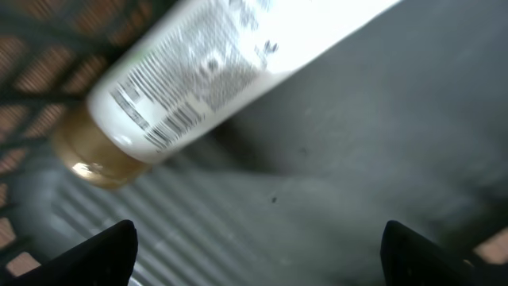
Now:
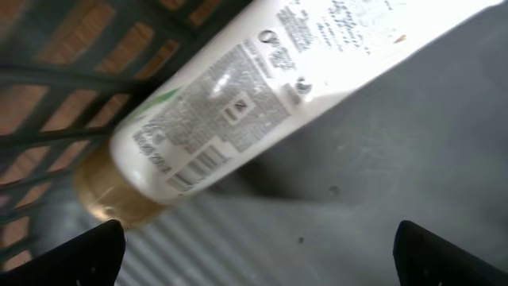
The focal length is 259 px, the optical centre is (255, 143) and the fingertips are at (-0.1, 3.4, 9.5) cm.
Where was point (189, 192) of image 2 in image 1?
[167, 149]
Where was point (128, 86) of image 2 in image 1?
[101, 47]
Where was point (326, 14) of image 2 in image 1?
out of view
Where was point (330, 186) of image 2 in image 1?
[300, 147]
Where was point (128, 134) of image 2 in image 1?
[106, 91]
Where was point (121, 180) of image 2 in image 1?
[102, 137]
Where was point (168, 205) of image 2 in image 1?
[147, 164]
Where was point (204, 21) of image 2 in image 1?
out of view
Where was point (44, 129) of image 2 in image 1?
[19, 89]
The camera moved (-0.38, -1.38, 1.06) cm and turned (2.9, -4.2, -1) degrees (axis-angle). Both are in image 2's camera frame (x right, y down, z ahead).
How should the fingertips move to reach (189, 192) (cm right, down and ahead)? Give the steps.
In image 1: (167, 149)
Lens distortion: small
With the camera's turn undone = (167, 149) rotated by (-2.9, 4.2, 1) degrees = (187, 161)
Disparity in y = 161 − 192 = -31 px
Pixels from centre = 161 − 143 = 18 px
Depth = (focal length × move down − pixels from centre × move ahead) ÷ disparity = (259 × (-1.38) − 18 × 1.06) ÷ (-31) = (-357.42 − 19.08) ÷ (-31) = -376.5 ÷ (-31) = 12.1 cm
Right of the camera = (x − centre x) × depth ÷ focal length = (189 − 255) × 12.1 ÷ 259 = -3.1 cm
Down from the camera = (y − centre y) × depth ÷ focal length = (192 − 143) × 12.1 ÷ 259 = 2.3 cm
From the fingertips = (right, down, depth) − fingertips = (-3.1, 2.3, 12.1) − (-0.1, 3.4, 9.5) = (-3.0, -1.1, 2.6) cm
Is that point where the fingertips would close? no
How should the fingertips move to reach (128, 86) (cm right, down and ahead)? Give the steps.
In image 1: (101, 47)
Lens distortion: small
With the camera's turn undone = (101, 47) rotated by (-2.9, 4.2, 1) degrees = (129, 63)
Disparity in y = 63 − 86 = -23 px
Pixels from centre = 63 − 143 = -80 px
Depth = (focal length × move down − pixels from centre × move ahead) ÷ disparity = (259 × (-1.38) − (-80) × 1.06) ÷ (-23) = (-357.42 − (-84.8)) ÷ (-23) = -272.62 ÷ (-23) = 11.9 cm
Right of the camera = (x − centre x) × depth ÷ focal length = (128 − 255) × 11.9 ÷ 259 = -5.8 cm
Down from the camera = (y − centre y) × depth ÷ focal length = (86 − 143) × 11.9 ÷ 259 = -2.6 cm
From the fingertips = (right, down, depth) − fingertips = (-5.8, -2.6, 11.9) − (-0.1, 3.4, 9.5) = (-5.7, -6.0, 2.4) cm
Is that point where the fingertips would close? no
